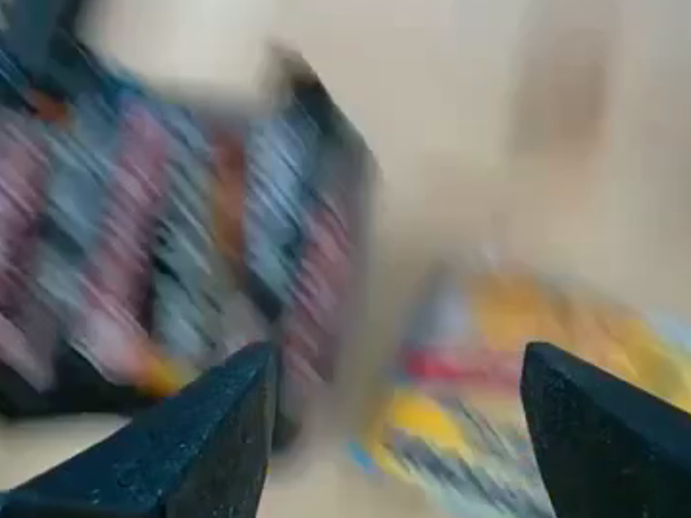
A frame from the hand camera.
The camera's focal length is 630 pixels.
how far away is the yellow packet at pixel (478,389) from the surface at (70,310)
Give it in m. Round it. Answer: 0.17 meters
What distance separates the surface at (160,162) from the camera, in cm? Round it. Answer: 24 centimeters
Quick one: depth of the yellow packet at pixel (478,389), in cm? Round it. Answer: 27 centimeters
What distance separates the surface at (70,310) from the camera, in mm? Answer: 225 millimeters
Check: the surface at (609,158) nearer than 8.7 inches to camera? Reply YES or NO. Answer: NO
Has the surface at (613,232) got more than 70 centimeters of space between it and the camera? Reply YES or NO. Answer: NO
